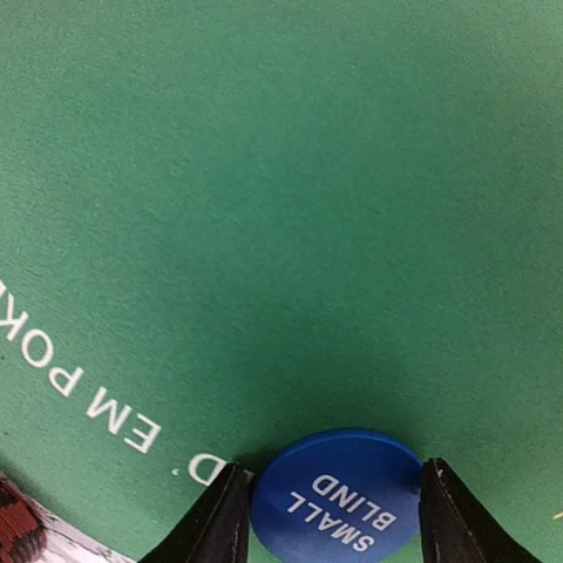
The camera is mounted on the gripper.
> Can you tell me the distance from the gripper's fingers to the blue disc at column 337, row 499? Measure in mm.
5 mm
